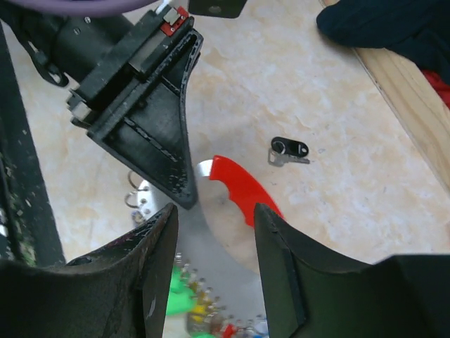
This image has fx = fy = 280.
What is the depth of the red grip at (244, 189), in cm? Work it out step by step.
True span: about 2.5 cm
Edge pixels: (232, 200), (256, 180)
Apparent span = sqrt((256 - 232)^2 + (200 - 180)^2) = 31 px
Depth = focal length * true span / apparent span = 280 * 2.5 / 31 = 22.6 cm
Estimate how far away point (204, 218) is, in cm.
21.4
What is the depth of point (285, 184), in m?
0.32
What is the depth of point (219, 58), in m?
0.38
